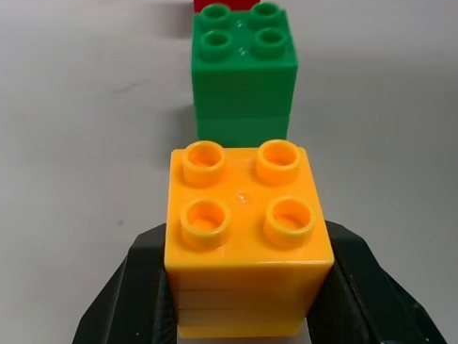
- What gripper opening do I need for the green cube at 243,74?
A. 45 mm B. 32 mm
- B
- The green cube at 243,74 or the orange-yellow cube at 244,237, farther from camera?
A. the orange-yellow cube B. the green cube
- B
